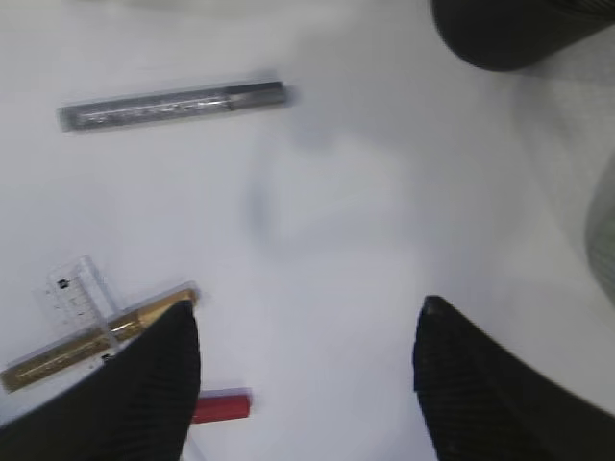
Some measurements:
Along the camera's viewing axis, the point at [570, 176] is 11 in out.
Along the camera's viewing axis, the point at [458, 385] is 4 in out.
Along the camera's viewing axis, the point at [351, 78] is 11 in out.
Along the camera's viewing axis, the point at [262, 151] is 11 in out.
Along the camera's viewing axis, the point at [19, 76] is 11 in out.
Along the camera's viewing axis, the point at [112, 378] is 3 in out.
